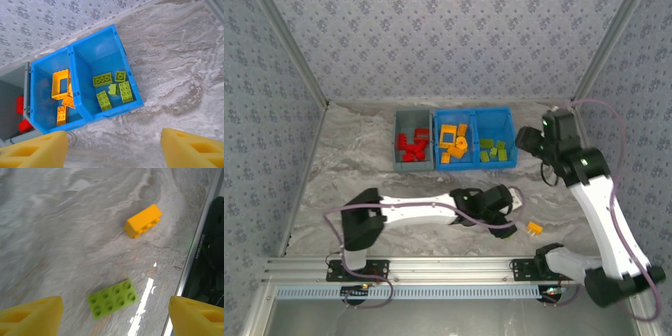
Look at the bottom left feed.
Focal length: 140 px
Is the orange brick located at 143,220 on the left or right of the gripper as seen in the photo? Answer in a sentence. Measured against the claw, the orange brick located at 143,220 lies right.
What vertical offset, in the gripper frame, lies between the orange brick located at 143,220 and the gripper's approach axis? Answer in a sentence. In the gripper frame, the vertical correction needed to align with the orange brick located at 143,220 is 3.1 cm up.
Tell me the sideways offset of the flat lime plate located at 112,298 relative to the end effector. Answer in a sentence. The left/right gap between the gripper fingers and the flat lime plate located at 112,298 measures 0.3 cm to the left.
